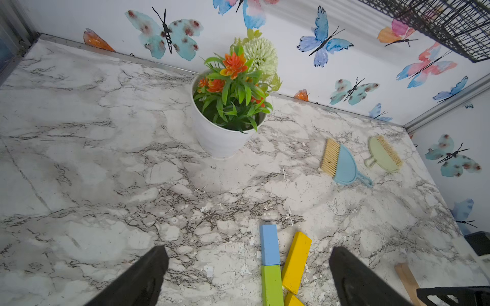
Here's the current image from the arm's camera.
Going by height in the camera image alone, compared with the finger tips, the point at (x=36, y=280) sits lower.
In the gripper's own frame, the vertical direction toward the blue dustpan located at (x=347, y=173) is down.
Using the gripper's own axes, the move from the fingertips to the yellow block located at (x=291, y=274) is 7.5 cm to the right, 21.0 cm down and 11.1 cm forward.
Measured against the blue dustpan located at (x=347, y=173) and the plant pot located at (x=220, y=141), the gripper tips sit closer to the plant pot.
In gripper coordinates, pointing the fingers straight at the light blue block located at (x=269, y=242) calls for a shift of 3.9 cm to the right and 17.5 cm down.
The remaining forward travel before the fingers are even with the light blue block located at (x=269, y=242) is 14.2 cm.
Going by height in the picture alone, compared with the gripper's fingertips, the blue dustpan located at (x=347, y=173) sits higher.
